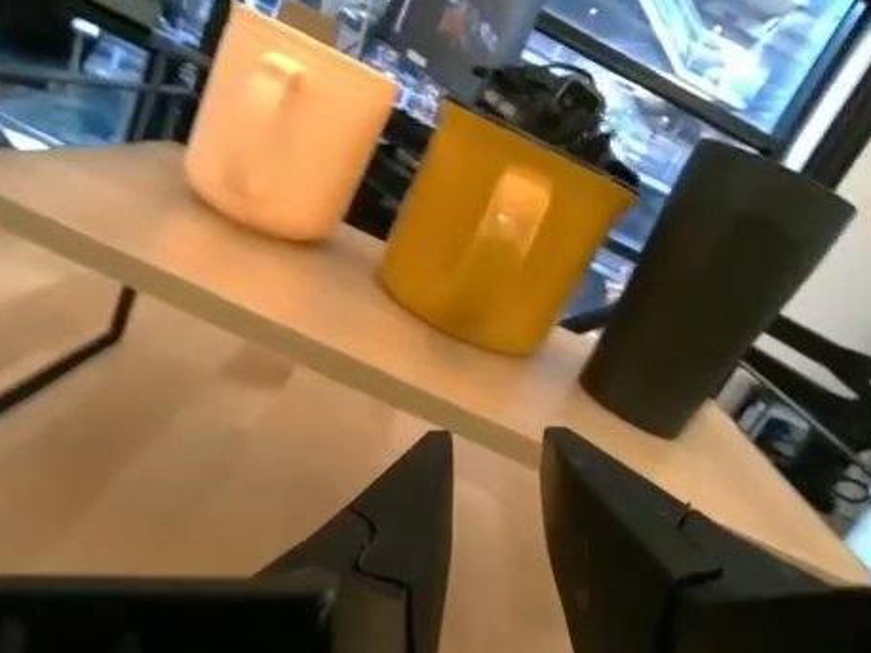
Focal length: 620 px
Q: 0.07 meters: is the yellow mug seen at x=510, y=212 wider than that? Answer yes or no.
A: Yes
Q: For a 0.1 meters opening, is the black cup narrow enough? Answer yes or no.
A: Yes
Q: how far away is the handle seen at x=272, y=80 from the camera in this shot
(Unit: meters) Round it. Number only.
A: 0.26
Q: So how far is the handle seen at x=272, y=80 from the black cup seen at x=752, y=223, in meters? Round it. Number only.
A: 0.21
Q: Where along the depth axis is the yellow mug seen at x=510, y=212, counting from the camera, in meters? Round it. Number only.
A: 0.27
